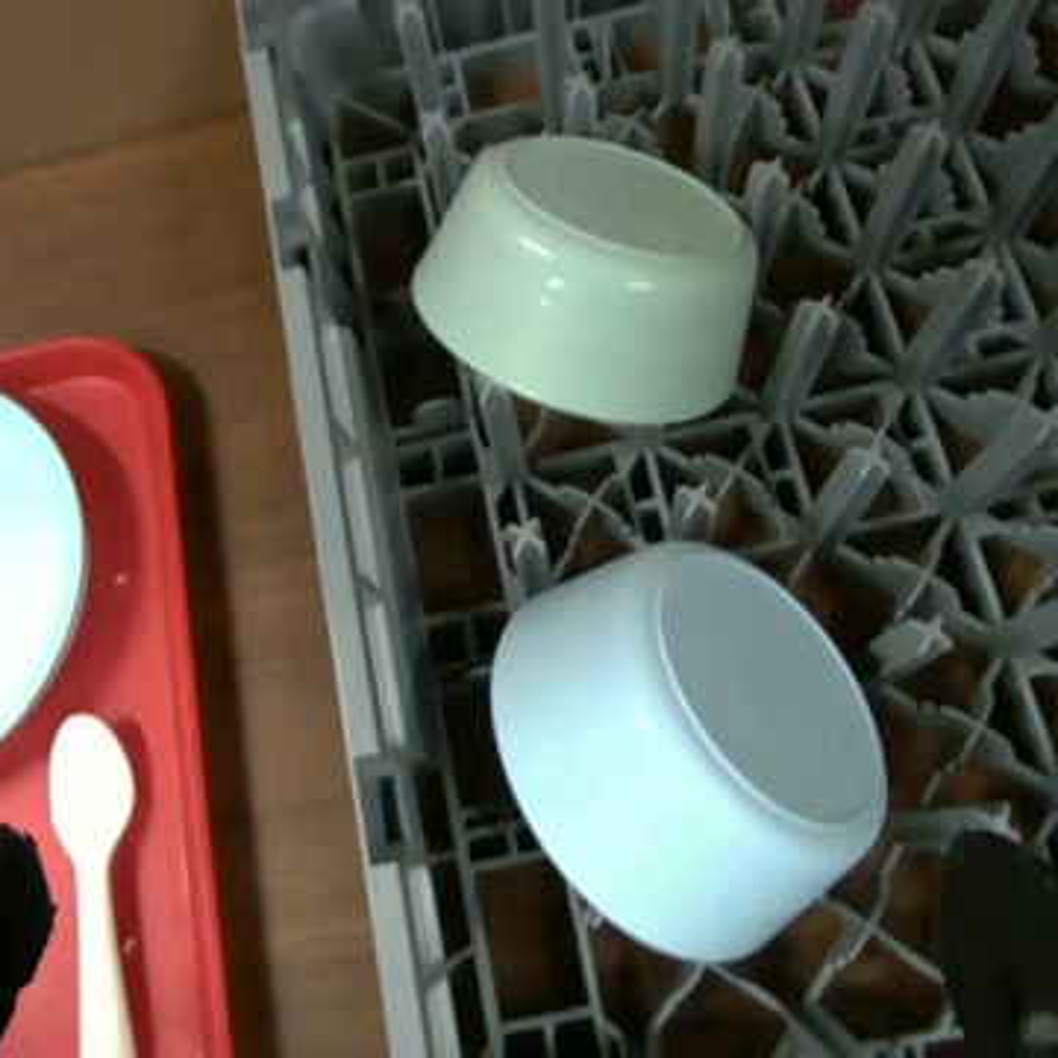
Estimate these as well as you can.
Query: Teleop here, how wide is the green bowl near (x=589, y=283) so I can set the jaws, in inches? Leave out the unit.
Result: 4.1
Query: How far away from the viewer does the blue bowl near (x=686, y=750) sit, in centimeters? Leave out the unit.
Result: 22.6
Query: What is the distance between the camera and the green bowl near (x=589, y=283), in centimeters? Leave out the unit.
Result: 28.0
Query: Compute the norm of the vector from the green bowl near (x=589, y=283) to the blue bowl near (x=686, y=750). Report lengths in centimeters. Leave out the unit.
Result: 13.7
